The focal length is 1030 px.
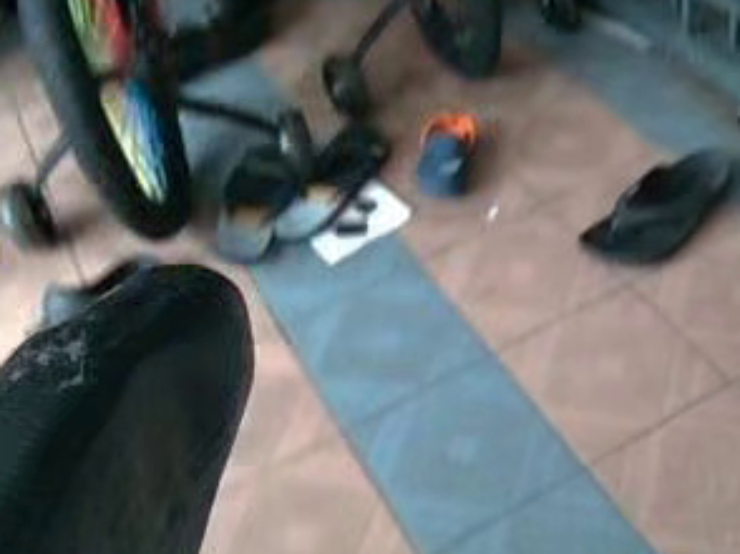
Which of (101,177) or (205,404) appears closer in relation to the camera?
(205,404)

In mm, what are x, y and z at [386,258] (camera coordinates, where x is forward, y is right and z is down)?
(1231, 21, -23)

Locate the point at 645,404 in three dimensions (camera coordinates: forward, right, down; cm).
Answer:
(101.2, 28.0, 13.0)

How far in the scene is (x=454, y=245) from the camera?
122.1 centimetres

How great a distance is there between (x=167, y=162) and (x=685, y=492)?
0.75 meters

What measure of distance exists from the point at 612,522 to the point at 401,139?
25.06 inches

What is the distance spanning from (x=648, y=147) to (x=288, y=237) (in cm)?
46.9

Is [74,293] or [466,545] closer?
[466,545]

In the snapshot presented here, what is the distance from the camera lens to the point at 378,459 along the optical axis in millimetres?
1042

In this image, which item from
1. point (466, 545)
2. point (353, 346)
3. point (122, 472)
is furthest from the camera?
point (353, 346)

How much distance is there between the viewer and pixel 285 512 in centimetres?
102.5

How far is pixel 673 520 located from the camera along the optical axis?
923 mm

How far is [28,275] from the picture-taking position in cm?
135.1

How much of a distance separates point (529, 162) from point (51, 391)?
1253 mm

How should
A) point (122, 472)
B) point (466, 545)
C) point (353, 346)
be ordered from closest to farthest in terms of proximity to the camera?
1. point (122, 472)
2. point (466, 545)
3. point (353, 346)

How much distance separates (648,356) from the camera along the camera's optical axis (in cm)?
104.9

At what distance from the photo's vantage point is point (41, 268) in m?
1.36

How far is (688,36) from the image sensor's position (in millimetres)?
1323

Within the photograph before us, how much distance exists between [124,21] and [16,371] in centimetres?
131.8

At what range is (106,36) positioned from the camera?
131.4cm

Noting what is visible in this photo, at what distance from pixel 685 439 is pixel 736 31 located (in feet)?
1.90

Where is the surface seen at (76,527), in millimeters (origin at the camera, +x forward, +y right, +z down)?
(69, -19, 16)
